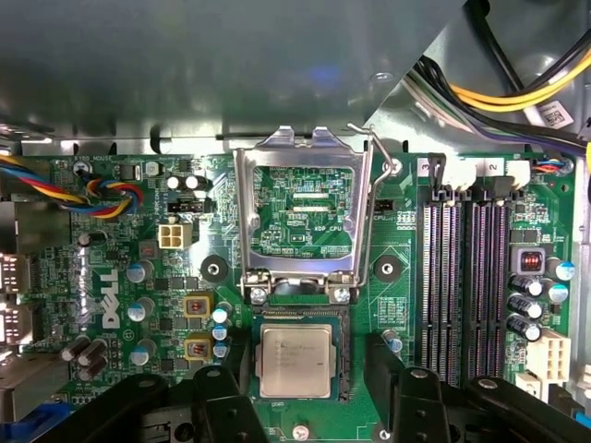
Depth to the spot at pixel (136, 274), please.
6.0 inches
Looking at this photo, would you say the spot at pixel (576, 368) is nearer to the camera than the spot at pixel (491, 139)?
no
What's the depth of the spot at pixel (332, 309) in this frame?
6.2 inches
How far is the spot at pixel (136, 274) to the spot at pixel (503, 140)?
6.4 inches
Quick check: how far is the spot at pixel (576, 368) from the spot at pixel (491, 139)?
4.6 inches
